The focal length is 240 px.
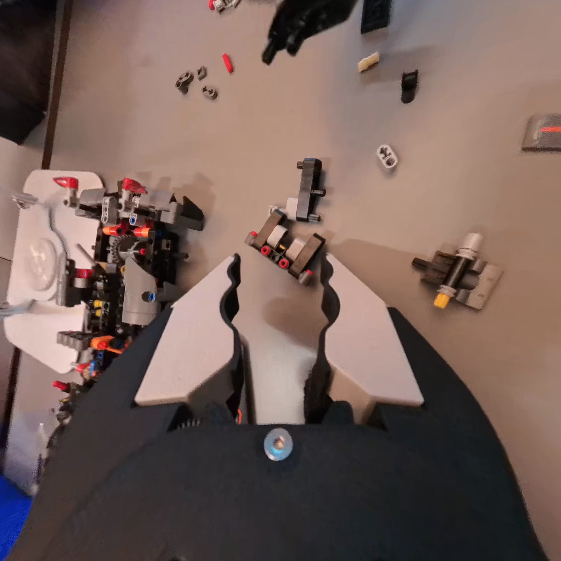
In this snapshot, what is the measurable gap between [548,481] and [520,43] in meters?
0.222

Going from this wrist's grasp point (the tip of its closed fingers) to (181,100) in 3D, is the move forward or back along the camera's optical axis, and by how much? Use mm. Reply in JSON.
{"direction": "forward", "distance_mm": 62}

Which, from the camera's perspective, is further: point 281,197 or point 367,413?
point 281,197

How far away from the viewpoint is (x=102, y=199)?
0.651 feet

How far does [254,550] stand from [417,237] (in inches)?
5.88

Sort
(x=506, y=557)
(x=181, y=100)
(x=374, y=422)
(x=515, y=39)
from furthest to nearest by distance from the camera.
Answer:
(x=181, y=100) > (x=515, y=39) > (x=374, y=422) > (x=506, y=557)

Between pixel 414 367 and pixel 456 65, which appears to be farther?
pixel 456 65

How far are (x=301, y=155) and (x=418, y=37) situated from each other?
9.3cm

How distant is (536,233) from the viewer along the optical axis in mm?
119

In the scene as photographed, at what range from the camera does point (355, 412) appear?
0.216 feet

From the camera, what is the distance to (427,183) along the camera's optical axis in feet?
0.452

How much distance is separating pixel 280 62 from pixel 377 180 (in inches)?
4.76

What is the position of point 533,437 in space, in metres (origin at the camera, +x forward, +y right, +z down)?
(0.117, 0.126, 0.078)

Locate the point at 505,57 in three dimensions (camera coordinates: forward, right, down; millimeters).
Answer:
(125, 120, -119)

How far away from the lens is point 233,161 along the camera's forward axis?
190 millimetres

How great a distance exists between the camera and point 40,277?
0.272 metres

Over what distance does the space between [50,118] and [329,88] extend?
0.359 m

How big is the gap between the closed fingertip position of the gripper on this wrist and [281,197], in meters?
0.051

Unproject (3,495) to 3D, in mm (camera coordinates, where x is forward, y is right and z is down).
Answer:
(282, -331, 258)

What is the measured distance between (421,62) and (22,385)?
51.7cm

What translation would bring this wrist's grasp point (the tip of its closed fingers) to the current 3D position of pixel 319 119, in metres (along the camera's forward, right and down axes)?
(0.012, 0.027, -0.097)

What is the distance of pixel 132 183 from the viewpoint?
161 mm

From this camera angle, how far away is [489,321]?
0.410 ft

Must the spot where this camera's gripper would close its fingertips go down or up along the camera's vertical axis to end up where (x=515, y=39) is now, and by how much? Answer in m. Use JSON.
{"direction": "up", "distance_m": 0.111}

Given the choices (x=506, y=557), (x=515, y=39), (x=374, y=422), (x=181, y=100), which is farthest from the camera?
(x=181, y=100)

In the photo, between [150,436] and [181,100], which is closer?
[150,436]

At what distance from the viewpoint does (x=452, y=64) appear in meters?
0.134
